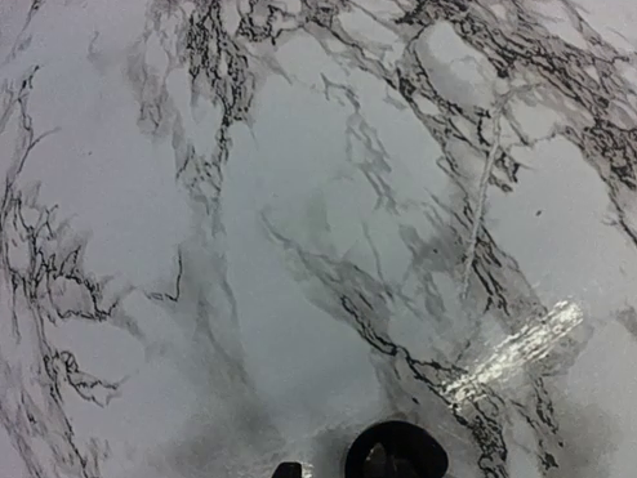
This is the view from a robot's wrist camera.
line length the spot at pixel [573, 45] to the spot at pixel [295, 336] (m): 0.137
nearest pick (the spot at pixel [402, 202], the spot at pixel [29, 125]): spot at pixel [402, 202]
sensor-to-spot at pixel [326, 126] distance (m): 0.138
